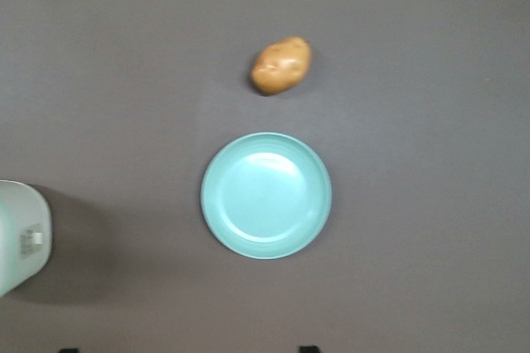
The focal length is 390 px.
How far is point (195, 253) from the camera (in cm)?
64.6
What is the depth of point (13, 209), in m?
0.520
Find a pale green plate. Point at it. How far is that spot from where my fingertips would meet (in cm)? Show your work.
Where the fingertips would meet: pixel (193, 345), depth ≈ 15.5 cm
Pale green plate: pixel (266, 197), depth ≈ 62.3 cm
Ahead = object depth − fingertip depth = 62.3 − 15.5 = 46.8 cm
Right of the fingertips ≈ 8.7 cm
Down from the fingertips ≈ -7.5 cm
Distance = √(ahead² + right² + down²) = √(46.8² + 8.7² + (-7.5)²) = 48.2 cm
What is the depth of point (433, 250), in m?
0.637
